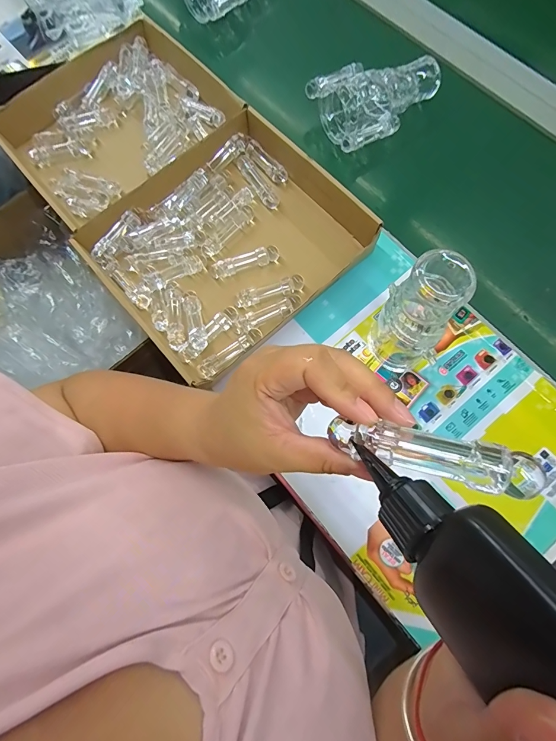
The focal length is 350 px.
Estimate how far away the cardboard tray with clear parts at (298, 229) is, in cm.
48.5
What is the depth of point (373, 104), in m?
0.504
